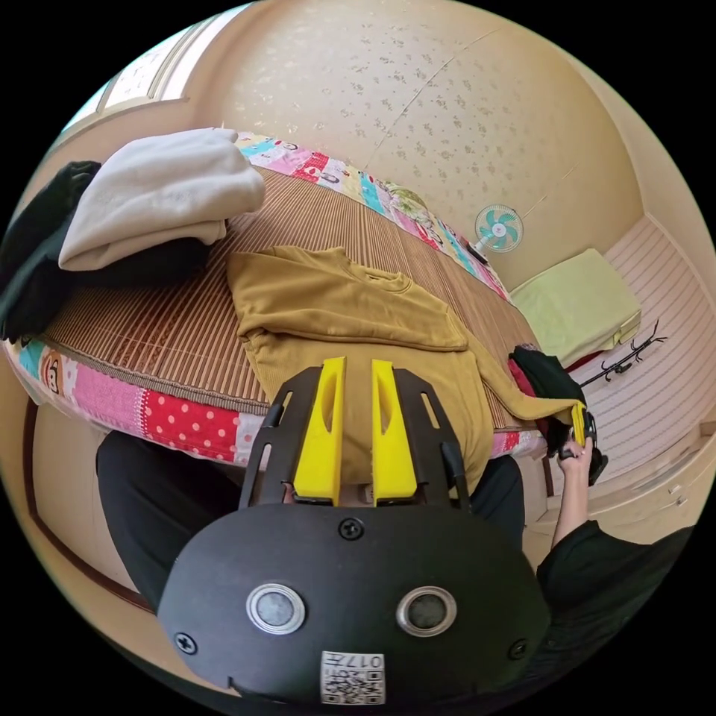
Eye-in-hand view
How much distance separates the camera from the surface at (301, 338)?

11.6 inches

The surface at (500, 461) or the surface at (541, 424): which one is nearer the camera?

the surface at (500, 461)

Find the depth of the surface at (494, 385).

20.3 inches

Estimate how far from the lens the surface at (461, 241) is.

57.7 inches

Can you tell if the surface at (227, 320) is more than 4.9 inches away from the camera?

yep

